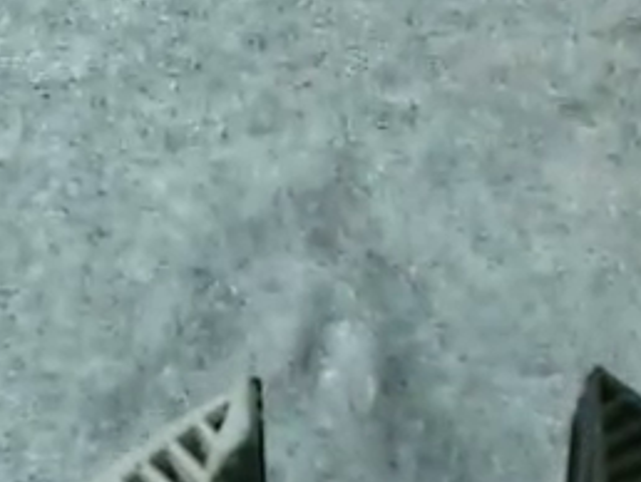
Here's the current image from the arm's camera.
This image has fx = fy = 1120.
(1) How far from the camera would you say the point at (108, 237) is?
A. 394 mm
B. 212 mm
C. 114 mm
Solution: B. 212 mm
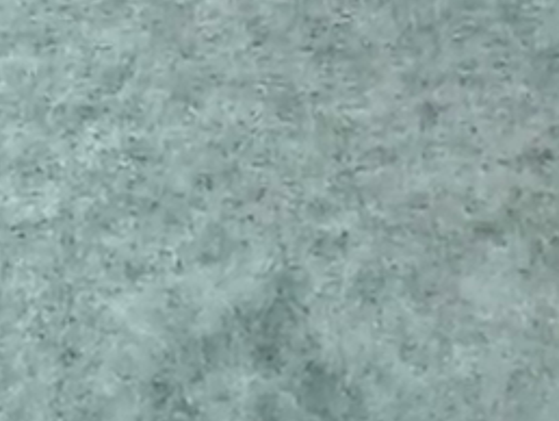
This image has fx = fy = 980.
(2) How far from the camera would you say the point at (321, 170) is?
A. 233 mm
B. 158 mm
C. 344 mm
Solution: A. 233 mm
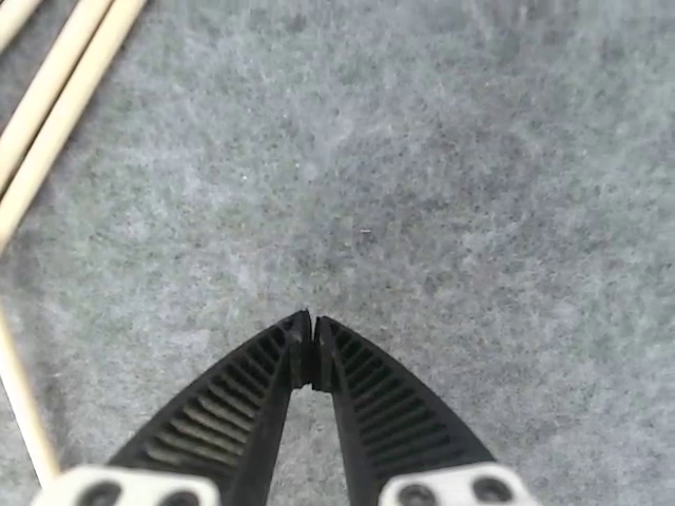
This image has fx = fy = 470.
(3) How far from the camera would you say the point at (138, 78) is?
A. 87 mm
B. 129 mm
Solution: B. 129 mm
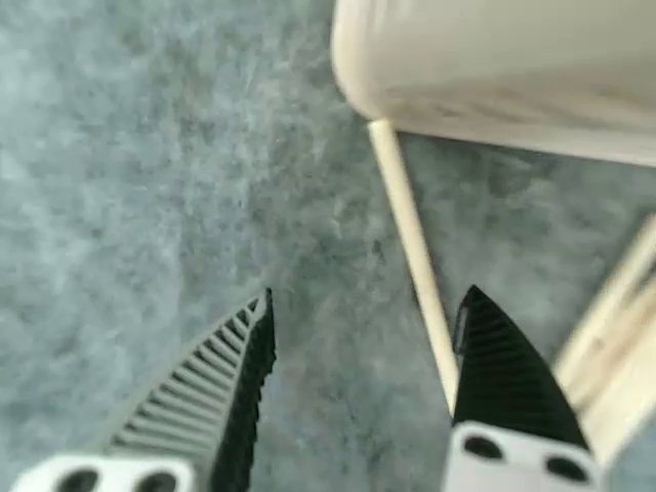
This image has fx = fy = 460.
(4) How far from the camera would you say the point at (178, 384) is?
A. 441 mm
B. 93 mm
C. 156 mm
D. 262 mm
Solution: B. 93 mm
